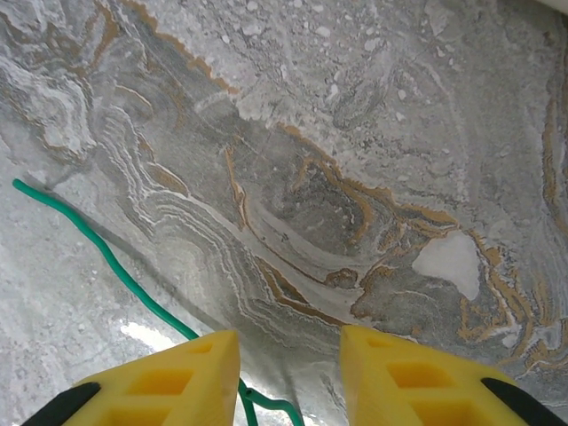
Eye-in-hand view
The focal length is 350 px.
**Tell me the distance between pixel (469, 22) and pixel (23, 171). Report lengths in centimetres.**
Approximately 15.3 cm

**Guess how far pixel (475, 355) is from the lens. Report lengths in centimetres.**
Approximately 10.6 cm

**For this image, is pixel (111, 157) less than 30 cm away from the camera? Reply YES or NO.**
YES

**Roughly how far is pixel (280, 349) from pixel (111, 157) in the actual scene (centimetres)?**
Approximately 8.4 cm

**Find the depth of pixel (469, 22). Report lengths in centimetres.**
Approximately 10.5 cm

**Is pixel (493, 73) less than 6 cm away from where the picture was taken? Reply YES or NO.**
NO

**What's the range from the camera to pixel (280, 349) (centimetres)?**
Approximately 11.1 cm

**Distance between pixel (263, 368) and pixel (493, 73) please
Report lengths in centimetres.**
Approximately 11.7 cm

